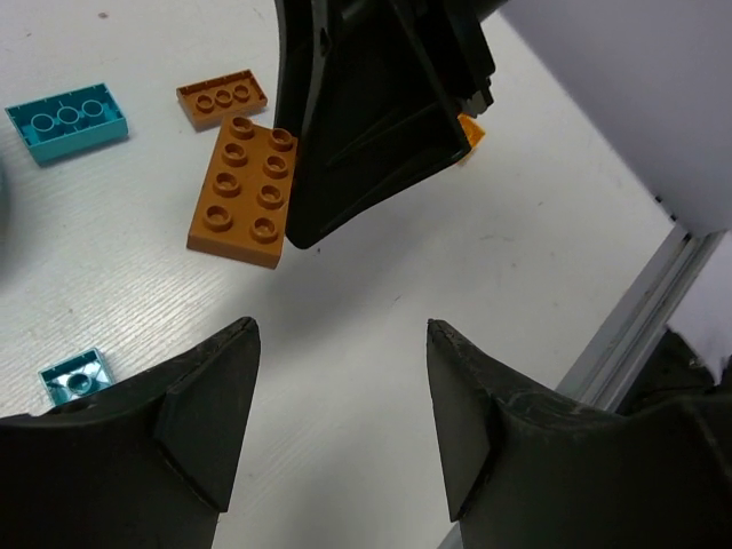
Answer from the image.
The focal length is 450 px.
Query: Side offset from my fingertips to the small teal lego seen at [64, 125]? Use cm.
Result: 19.4 centimeters left
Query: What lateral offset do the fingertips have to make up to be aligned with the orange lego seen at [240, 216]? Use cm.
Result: 3.5 centimeters left
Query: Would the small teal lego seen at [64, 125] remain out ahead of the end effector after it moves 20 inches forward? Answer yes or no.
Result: no
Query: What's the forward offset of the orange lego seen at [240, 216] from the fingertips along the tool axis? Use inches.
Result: 1.3 inches
